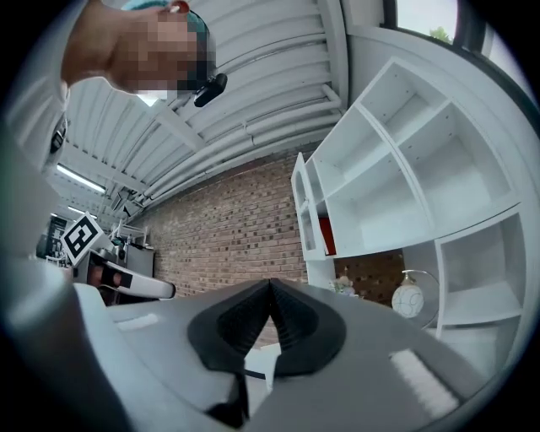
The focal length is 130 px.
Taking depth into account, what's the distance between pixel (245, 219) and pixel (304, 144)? Approximately 1.14 m.
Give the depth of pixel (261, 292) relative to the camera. About 0.10 m from the camera.
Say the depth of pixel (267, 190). About 1.39 m from the camera.
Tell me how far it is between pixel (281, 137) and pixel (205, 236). It's about 1.52 m.
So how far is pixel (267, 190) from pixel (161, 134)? Close to 1.73 m.
